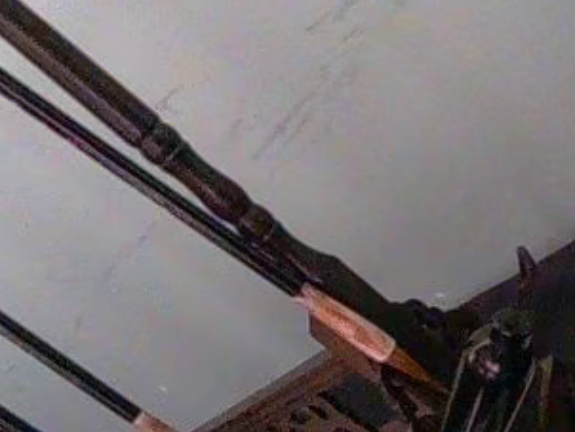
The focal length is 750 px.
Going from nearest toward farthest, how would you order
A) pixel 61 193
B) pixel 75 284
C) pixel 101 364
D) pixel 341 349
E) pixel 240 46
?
pixel 341 349, pixel 240 46, pixel 61 193, pixel 75 284, pixel 101 364

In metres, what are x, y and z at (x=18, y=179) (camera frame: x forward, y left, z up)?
(0.545, 0.183, 0.025)

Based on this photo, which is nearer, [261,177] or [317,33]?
[317,33]

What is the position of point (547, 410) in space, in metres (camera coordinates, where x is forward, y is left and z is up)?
(0.294, -0.106, -0.080)

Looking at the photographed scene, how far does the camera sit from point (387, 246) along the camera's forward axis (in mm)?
466

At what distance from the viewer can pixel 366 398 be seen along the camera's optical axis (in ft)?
1.004

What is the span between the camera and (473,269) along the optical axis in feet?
1.485

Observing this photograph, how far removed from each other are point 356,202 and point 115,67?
0.525ft

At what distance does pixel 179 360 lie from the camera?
625 millimetres

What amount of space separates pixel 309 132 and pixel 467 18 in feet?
0.384

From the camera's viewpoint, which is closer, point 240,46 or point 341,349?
point 341,349

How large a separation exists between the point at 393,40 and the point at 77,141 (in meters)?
0.188

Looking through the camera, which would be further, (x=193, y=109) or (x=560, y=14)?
(x=193, y=109)

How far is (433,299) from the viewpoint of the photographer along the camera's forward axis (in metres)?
0.482

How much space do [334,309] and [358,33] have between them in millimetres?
179

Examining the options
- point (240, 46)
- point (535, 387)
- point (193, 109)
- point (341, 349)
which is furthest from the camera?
point (193, 109)

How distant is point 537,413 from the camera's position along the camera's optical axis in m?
0.291

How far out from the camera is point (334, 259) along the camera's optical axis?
0.265 meters

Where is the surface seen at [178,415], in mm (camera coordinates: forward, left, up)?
(681, 95, -177)

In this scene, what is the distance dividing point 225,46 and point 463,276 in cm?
19.8

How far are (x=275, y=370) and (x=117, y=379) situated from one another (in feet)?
0.532

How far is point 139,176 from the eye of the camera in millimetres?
246

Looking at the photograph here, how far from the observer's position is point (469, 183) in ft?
1.354
